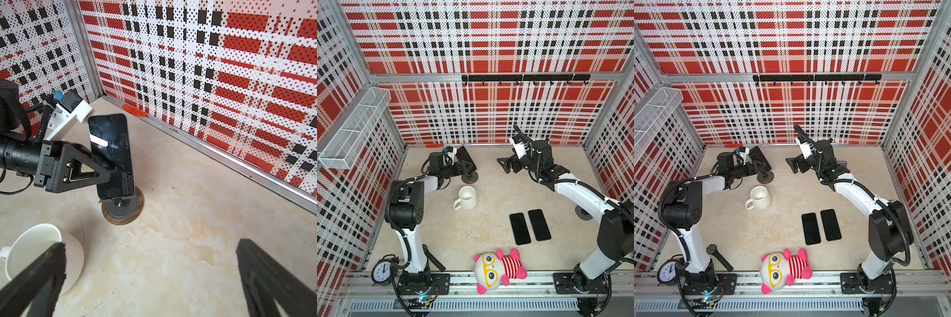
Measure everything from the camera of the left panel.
Prompt: Euclidean distance, fingertips → the stand near (122,209)?
A: 11.8 cm
B: 18.8 cm
C: 7.4 cm
D: 30.0 cm
Response: D: 30.0 cm

